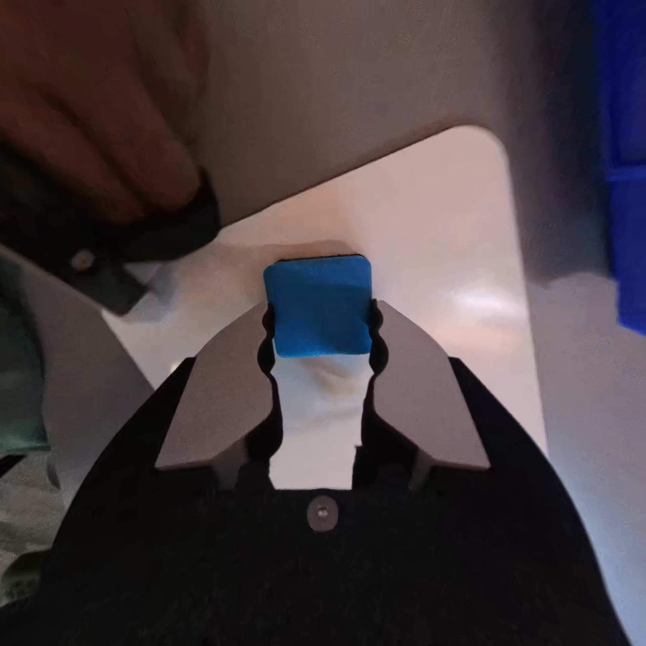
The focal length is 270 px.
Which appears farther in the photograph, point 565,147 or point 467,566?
point 565,147

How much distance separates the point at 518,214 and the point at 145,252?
162 mm

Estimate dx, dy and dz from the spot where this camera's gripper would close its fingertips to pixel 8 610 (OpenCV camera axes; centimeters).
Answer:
(-24.8, 23.6, 7.0)

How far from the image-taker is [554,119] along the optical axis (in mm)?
116

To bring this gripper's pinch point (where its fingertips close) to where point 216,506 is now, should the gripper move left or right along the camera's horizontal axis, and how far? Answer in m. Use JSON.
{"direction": "left", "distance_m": 0.020}

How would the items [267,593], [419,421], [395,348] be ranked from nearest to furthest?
[267,593], [419,421], [395,348]

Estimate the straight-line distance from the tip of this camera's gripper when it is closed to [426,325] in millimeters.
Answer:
60

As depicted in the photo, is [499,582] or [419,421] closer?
[499,582]

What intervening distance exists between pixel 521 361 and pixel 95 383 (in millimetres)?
274

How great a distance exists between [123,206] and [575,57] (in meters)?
0.18

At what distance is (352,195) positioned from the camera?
0.13m

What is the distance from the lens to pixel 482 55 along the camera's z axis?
111 mm

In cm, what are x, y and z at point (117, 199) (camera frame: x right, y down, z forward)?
(-6.0, -3.6, 7.9)

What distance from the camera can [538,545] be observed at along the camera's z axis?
1.92 inches

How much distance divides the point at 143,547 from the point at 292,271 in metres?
0.11

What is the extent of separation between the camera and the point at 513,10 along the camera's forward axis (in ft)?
0.34

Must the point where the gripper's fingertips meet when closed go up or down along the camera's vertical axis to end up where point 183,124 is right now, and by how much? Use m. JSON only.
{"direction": "up", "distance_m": 0.085}

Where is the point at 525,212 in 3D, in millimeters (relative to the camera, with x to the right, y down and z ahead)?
(96, -53, 129)

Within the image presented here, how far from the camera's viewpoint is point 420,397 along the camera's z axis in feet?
0.25

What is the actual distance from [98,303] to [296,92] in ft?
0.39

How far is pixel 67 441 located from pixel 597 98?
0.38 meters

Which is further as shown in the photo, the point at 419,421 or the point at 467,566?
the point at 419,421

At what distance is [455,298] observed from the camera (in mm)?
146

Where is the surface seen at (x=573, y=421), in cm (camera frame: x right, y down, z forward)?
(15.4, 6.0, 16.7)

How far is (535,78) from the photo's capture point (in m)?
0.11

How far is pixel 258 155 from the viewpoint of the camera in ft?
0.43

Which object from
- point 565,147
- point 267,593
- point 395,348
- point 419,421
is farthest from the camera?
point 565,147
